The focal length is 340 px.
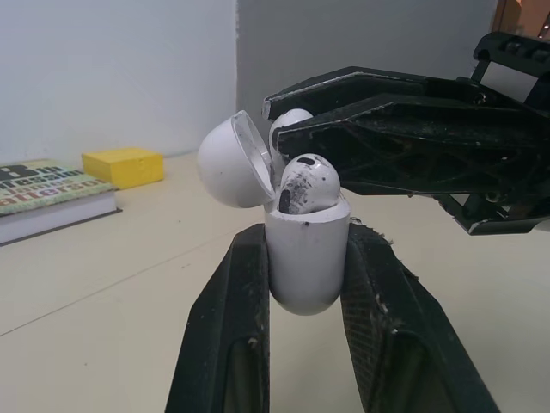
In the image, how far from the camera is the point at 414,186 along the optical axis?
9.2 centimetres

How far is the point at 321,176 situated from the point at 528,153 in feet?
0.206

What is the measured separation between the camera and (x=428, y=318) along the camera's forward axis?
6.1cm

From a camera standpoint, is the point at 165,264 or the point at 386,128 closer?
the point at 386,128

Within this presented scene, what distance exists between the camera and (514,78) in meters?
0.102

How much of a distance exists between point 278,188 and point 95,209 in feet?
1.338

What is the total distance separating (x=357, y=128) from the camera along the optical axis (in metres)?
0.082

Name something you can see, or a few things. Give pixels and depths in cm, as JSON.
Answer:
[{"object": "white earbud case", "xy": [306, 262], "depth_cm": 7.5}]

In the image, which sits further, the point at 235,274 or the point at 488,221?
the point at 488,221

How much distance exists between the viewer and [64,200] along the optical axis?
38.9cm

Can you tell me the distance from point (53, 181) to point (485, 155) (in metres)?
0.488

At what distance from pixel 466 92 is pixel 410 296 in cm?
8.0

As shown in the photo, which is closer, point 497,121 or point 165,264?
point 497,121

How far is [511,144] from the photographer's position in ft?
0.292

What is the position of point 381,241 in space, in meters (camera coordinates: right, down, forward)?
(0.024, 0.007, 0.076)

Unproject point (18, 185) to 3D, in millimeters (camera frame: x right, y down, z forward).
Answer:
(-322, -29, 418)

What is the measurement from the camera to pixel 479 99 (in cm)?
10.8

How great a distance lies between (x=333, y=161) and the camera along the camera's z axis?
8.6 centimetres
